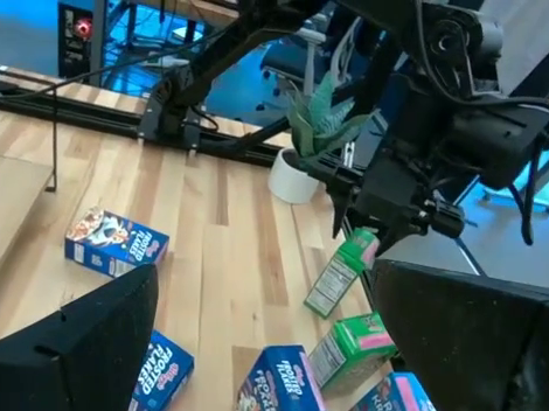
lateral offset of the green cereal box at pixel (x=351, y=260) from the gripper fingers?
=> 15.0cm right
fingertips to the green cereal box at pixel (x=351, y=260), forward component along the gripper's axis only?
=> 35.0cm
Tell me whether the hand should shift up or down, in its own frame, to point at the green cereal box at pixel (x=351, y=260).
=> down
